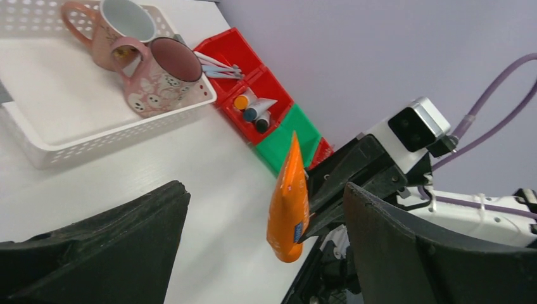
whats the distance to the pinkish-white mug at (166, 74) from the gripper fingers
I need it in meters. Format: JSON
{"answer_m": 0.323}
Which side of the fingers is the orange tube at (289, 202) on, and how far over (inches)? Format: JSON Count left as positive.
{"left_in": -0.6}
